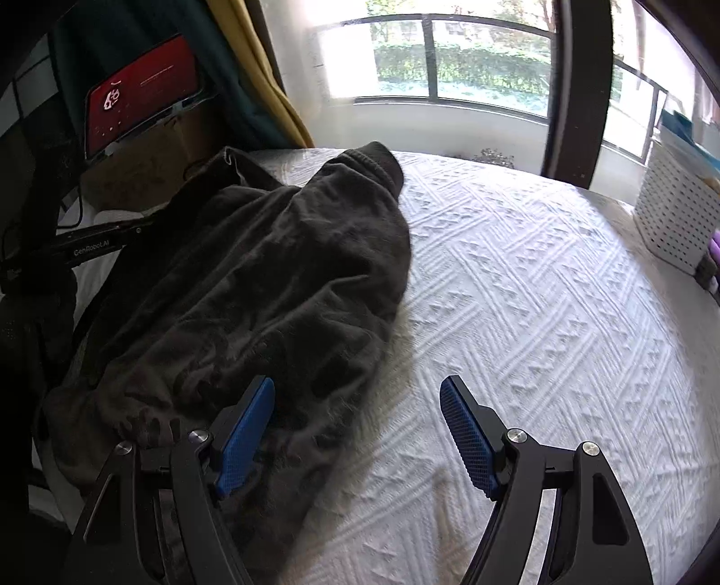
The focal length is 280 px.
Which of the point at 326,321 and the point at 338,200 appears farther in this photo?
the point at 338,200

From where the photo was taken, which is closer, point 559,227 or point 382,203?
point 382,203

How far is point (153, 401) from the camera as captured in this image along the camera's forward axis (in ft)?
0.417

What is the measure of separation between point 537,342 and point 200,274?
0.232 meters

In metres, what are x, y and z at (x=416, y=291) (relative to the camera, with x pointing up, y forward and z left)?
(0.012, 0.186, -0.040)

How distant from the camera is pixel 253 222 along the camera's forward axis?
0.188 m

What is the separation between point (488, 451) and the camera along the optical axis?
0.068 meters

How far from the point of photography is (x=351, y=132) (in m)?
1.583

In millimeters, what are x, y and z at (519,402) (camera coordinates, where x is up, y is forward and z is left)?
(-52, 129, -89)

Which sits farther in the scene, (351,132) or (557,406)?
(351,132)

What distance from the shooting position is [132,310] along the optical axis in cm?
17.8

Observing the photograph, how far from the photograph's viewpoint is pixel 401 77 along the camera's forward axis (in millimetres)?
1264

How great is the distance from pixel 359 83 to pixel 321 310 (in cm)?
195.8

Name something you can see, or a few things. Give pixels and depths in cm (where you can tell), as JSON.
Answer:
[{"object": "white textured bedspread", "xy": [540, 279], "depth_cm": 17.6}, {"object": "white basket", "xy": [675, 211]}, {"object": "dark grey garment", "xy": [252, 279], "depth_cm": 14.9}, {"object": "window", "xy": [450, 59]}]

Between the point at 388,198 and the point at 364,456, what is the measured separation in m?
0.147

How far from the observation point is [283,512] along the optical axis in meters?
0.093

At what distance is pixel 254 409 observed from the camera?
92 mm

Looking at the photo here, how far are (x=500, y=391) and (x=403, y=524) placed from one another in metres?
0.088
